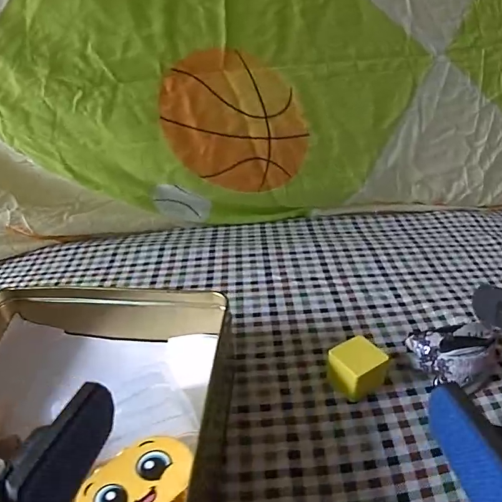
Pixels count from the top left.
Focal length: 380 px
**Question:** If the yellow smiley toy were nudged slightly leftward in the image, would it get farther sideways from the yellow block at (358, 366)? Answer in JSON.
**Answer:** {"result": "yes"}

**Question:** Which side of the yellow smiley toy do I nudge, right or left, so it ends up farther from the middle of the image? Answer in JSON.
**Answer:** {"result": "right"}

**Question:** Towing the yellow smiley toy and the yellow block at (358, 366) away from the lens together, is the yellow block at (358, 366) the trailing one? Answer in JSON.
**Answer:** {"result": "no"}

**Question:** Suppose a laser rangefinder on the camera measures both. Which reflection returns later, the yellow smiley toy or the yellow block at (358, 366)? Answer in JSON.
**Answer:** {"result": "the yellow block"}

